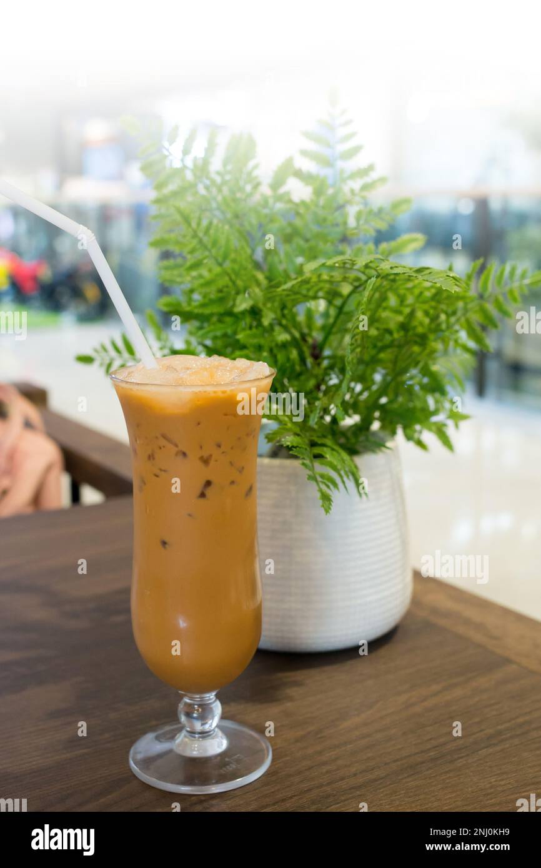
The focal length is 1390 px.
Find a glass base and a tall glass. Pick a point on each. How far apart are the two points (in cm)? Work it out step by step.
Glass base: at (197, 764), depth ~ 71.9 cm
Tall glass: at (195, 572), depth ~ 71.2 cm
Gap in the image plane ~ 10.0 cm
Depth gap = 71.9 - 71.2 = 0.7 cm
Straight-line distance = sqrt(gap in the image plane**2 + depth gap**2) = sqrt(10.0**2 + 0.7**2) = 10.0 cm
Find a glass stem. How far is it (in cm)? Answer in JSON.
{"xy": [200, 725], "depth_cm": 73.1}
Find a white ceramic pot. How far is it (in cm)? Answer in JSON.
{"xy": [331, 556], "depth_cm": 81.8}
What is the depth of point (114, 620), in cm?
87.8
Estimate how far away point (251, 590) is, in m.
0.733
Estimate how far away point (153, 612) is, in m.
0.721
